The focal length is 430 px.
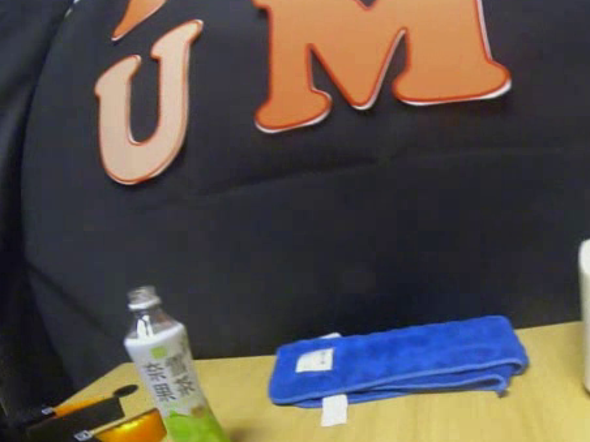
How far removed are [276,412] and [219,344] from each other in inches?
11.50

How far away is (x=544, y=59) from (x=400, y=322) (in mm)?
519

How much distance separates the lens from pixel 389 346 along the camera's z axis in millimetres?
579

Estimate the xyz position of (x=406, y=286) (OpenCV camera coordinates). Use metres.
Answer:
(0.173, 0.115, 0.629)

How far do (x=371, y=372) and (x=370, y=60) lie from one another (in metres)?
0.51

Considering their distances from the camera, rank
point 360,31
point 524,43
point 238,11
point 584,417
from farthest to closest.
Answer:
point 238,11
point 360,31
point 524,43
point 584,417

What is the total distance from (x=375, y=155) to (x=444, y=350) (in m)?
0.34

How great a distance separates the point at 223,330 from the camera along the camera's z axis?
762 millimetres

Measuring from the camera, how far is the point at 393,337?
1.994 feet

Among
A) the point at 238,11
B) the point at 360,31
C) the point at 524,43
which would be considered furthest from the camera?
the point at 238,11

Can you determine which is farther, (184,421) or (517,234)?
(517,234)

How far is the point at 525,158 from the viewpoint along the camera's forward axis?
52.6cm

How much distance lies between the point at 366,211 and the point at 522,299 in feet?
0.95

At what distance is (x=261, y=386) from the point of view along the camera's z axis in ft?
1.98

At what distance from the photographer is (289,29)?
0.64 metres

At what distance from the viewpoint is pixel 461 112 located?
55.4cm

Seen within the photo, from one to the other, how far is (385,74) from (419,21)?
4.27 inches

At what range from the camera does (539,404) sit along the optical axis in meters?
0.35

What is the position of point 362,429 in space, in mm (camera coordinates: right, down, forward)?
(58, 259, 411)

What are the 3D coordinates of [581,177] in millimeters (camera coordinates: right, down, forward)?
(394, -86, 495)

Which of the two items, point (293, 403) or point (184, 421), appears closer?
point (184, 421)

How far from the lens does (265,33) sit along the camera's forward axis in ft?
2.15
